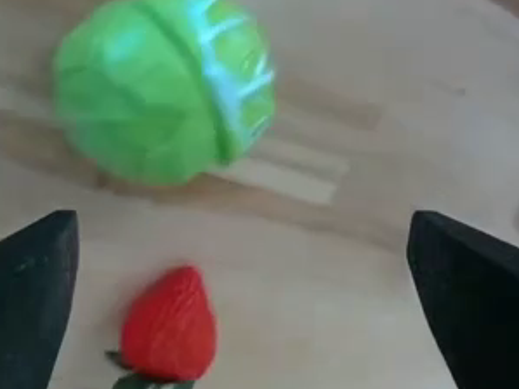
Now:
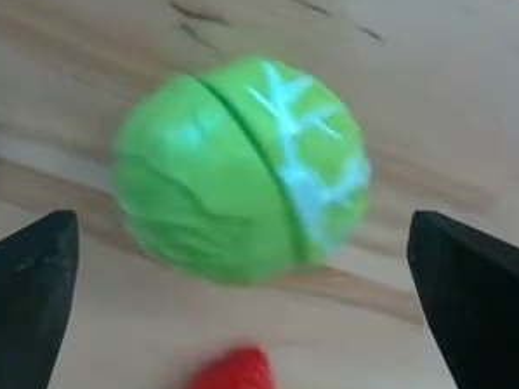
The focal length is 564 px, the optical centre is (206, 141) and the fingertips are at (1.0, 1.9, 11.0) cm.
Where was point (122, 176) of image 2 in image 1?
[63, 91]
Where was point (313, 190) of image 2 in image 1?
[229, 85]
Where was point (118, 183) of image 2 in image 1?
[59, 102]
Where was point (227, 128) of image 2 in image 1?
[153, 35]
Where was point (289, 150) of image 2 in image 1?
[207, 52]
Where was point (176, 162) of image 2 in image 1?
[113, 67]
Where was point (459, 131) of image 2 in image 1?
[344, 52]
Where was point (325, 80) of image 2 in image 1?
out of view
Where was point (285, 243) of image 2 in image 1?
[208, 134]
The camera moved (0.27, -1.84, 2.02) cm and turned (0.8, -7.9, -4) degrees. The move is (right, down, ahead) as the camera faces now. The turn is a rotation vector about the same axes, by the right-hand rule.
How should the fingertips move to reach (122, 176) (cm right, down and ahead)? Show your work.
Same point in image 1: (63, 91)
Lens distortion: small
Without the rotation = (63, 91) rotated by (-0.8, 7.9, 4) degrees = (147, 93)
Disparity in y = 93 − 176 = -83 px
Pixels from centre = 93 − 141 = -48 px
Depth = (focal length × move down − pixels from centre × move ahead) ÷ disparity = (564 × (-1.84) − (-48) × 2.02) ÷ (-83) = (-1037.76 − (-96.96)) ÷ (-83) = -940.8 ÷ (-83) = 11.3 cm
Right of the camera = (x − centre x) × depth ÷ focal length = (122 − 206) × 11.3 ÷ 564 = -1.7 cm
Down from the camera = (y − centre y) × depth ÷ focal length = (176 − 141) × 11.3 ÷ 564 = 0.7 cm
From the fingertips = (right, down, depth) − fingertips = (-1.7, 0.7, 11.3) − (1.0, 1.9, 11.0) = (-2.7, -1.2, 0.3) cm
Is that point where the fingertips would close? maybe
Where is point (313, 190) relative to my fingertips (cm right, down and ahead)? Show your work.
Same point in image 1: (229, 85)
Lens distortion: small
Without the rotation = (229, 85) rotated by (-0.8, 7.9, 4) degrees = (311, 97)
Disparity in y = 97 − 190 = -93 px
Pixels from centre = 97 − 141 = -44 px
Depth = (focal length × move down − pixels from centre × move ahead) ÷ disparity = (564 × (-1.84) − (-44) × 2.02) ÷ (-93) = (-1037.76 − (-88.88)) ÷ (-93) = -948.88 ÷ (-93) = 10.2 cm
Right of the camera = (x − centre x) × depth ÷ focal length = (313 − 206) × 10.2 ÷ 564 = 1.9 cm
Down from the camera = (y − centre y) × depth ÷ focal length = (190 − 141) × 10.2 ÷ 564 = 0.9 cm
From the fingertips = (right, down, depth) − fingertips = (1.9, 0.9, 10.2) − (1.0, 1.9, 11.0) = (0.9, -1.0, -0.8) cm
Is that point where the fingertips would close? maybe
